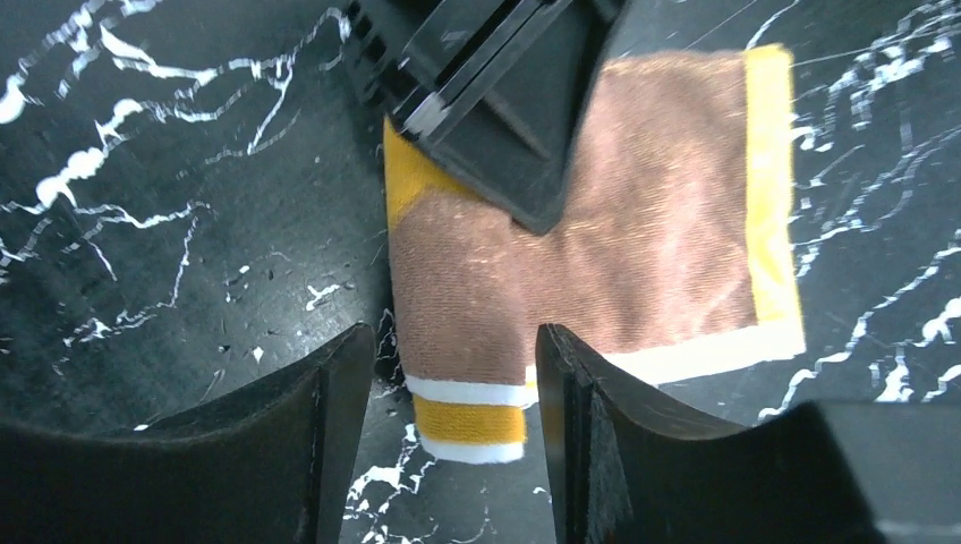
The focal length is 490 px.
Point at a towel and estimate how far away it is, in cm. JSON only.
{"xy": [658, 271], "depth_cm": 19.7}
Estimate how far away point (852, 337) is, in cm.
22.8
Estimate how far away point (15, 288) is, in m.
0.187
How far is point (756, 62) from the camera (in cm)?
18.6
